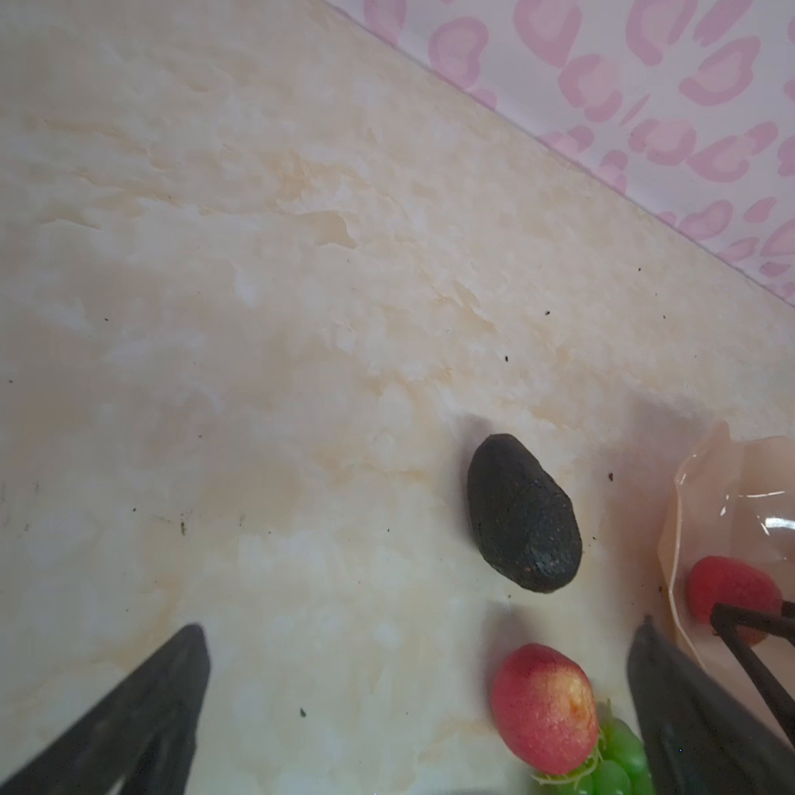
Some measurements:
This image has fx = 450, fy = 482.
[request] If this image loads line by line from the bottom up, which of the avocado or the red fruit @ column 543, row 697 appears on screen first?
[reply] the red fruit
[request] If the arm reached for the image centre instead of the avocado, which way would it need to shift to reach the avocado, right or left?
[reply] right
